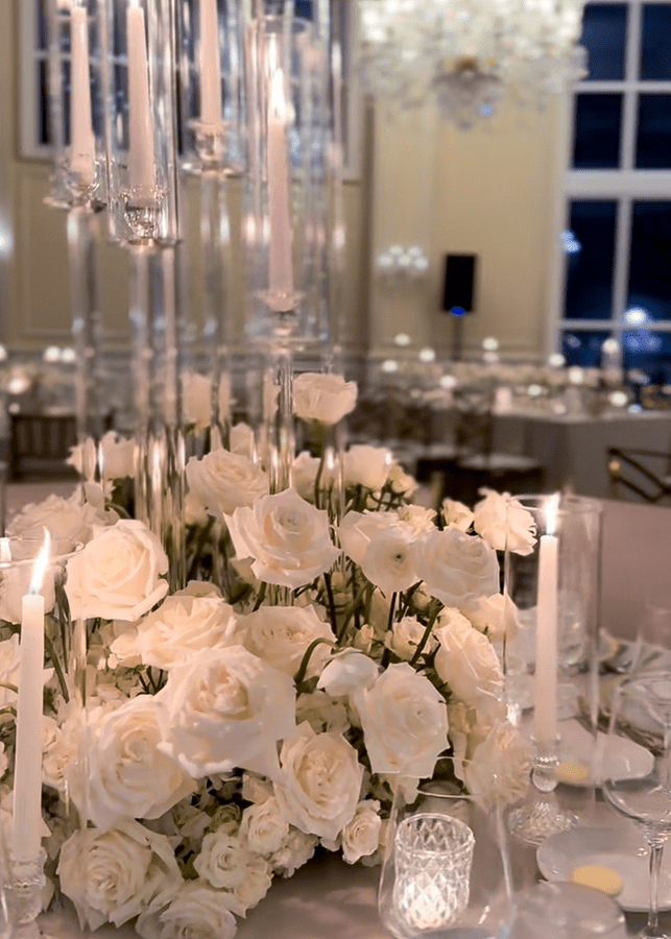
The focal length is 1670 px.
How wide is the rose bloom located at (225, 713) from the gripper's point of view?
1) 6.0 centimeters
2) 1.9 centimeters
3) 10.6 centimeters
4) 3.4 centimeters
3
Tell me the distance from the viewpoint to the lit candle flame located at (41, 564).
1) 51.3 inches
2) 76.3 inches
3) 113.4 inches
1
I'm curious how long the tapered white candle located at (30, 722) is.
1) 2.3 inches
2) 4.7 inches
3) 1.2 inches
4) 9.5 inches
4
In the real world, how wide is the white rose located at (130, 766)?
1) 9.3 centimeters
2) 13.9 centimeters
1
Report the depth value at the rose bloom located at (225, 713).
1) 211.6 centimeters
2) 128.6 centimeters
2
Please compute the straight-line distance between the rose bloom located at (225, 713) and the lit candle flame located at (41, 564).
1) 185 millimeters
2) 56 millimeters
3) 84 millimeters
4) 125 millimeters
1
